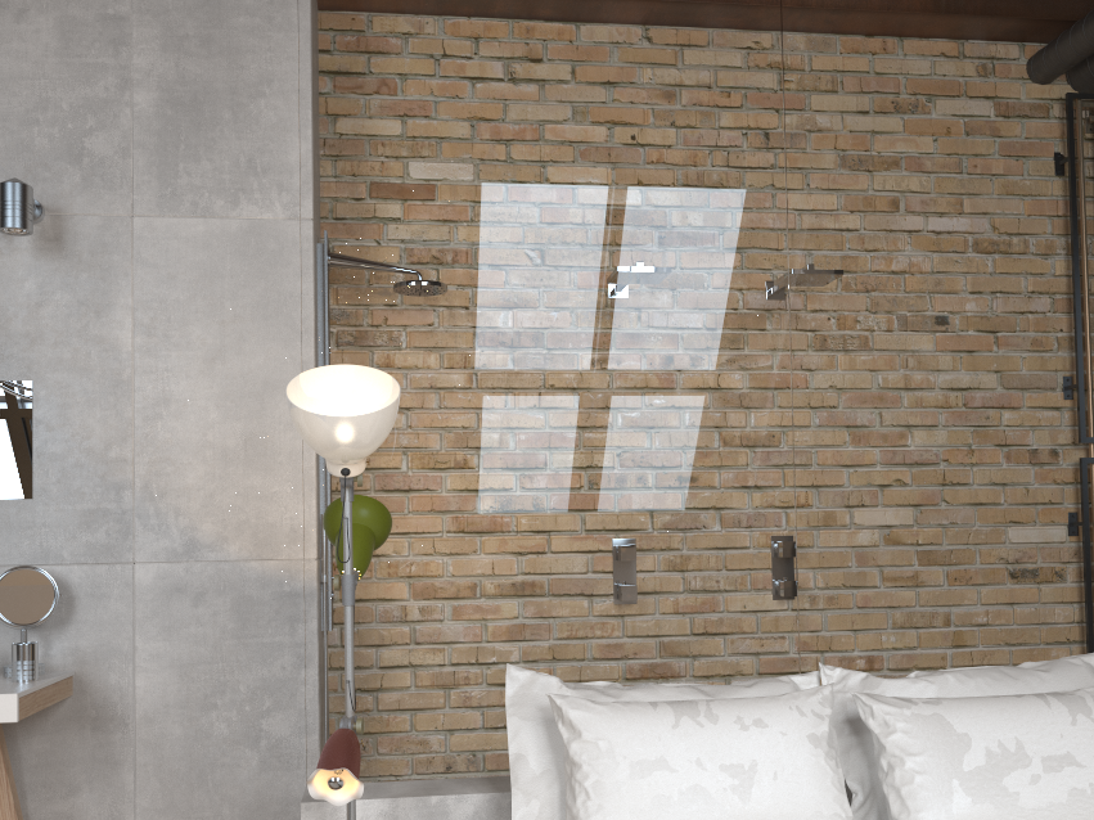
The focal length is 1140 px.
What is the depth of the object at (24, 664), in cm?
335.5
